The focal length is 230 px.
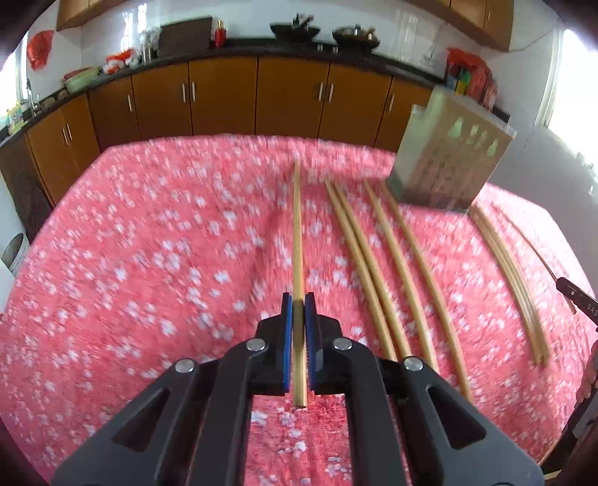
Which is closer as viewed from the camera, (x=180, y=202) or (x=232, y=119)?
(x=180, y=202)

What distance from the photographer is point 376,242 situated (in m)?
0.207

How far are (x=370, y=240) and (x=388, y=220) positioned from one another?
0.138 ft

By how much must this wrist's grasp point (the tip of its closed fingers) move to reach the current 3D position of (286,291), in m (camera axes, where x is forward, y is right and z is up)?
(0.031, -0.008, 0.001)

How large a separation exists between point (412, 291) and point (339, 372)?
131mm

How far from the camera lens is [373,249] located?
19.9cm

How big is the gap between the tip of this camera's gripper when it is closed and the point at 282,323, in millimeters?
45

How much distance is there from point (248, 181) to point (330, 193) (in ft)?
0.300

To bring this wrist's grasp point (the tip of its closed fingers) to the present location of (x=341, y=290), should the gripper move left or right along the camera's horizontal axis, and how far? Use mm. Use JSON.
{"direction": "right", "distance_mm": 32}

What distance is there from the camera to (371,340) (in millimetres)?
143

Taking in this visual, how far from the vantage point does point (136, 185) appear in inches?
8.75

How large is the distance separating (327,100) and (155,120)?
3.382ft

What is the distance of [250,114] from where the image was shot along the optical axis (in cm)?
114.0

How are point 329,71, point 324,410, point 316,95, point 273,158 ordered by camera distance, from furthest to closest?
point 316,95
point 329,71
point 273,158
point 324,410

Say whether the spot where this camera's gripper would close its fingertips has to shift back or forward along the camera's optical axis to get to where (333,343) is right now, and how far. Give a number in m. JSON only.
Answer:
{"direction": "back", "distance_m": 0.059}

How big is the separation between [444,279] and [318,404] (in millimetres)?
157

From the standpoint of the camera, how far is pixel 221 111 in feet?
3.598

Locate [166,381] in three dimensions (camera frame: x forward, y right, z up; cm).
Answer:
(5.0, -3.8, -4.0)

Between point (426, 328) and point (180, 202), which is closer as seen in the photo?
point (426, 328)

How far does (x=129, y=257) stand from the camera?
0.158m

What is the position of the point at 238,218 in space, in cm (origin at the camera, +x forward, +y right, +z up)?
(20.4, -5.4, 2.3)

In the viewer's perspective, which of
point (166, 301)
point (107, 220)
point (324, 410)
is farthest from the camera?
point (107, 220)

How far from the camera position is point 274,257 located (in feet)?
0.592

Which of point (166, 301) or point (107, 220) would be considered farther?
point (107, 220)

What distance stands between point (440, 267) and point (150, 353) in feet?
0.836

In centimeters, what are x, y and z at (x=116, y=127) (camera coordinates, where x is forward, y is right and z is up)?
(98.9, -117.6, 75.6)

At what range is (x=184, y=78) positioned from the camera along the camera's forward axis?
0.896 metres
